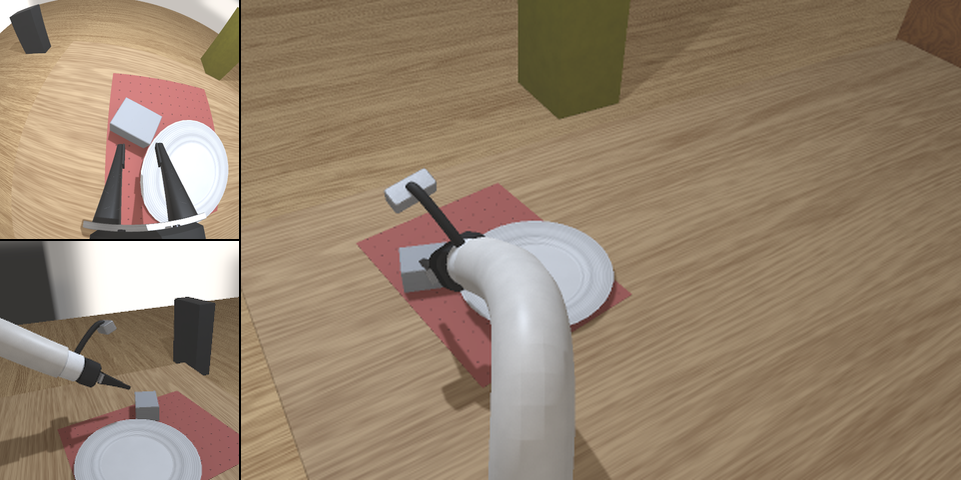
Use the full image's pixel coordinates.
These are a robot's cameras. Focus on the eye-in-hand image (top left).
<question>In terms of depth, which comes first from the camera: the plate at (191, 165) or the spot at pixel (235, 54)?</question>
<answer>Pretty sure it's the plate at (191, 165).</answer>
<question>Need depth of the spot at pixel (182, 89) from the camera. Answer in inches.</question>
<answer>It's roughly 11.7 in from the lens.</answer>
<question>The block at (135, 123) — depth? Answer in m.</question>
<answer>Around 0.201 m.</answer>
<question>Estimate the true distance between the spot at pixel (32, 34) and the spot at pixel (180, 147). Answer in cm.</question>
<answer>Looks like 172.1 cm.</answer>
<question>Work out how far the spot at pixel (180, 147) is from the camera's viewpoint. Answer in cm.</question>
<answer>Around 23.3 cm.</answer>
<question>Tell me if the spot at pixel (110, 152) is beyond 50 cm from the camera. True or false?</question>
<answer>False.</answer>
